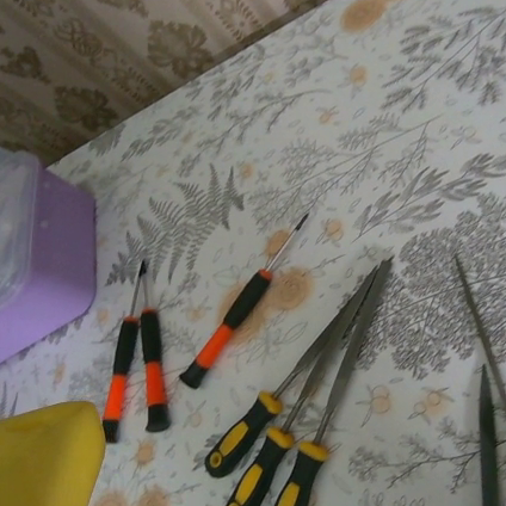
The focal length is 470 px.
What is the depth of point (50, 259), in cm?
38.7
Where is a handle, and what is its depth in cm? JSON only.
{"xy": [234, 444], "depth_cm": 28.0}
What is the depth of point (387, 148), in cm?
32.5
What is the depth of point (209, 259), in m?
0.369
